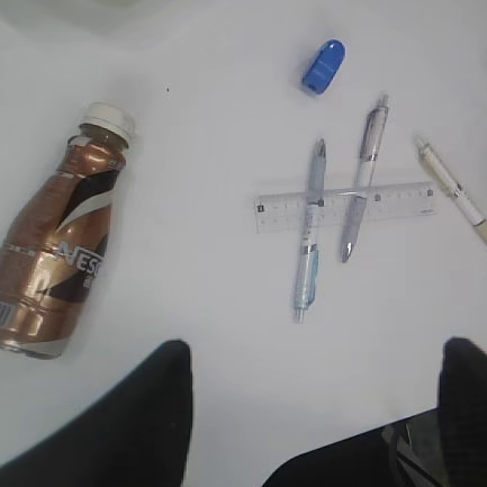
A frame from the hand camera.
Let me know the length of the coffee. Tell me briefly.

Based on the photo, the length of the coffee is estimated at 0.163 m.

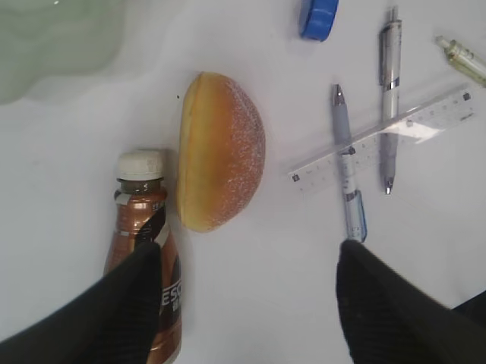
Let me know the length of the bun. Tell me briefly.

Based on the photo, the length of the bun is estimated at 0.105 m.

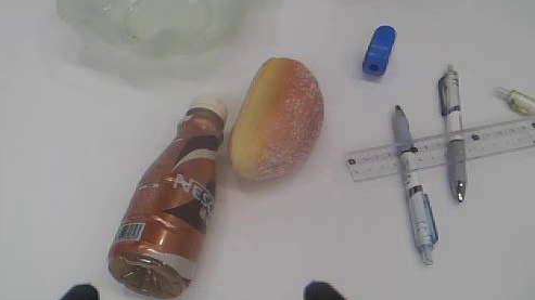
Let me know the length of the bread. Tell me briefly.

Based on the photo, the length of the bread is estimated at 0.101 m.

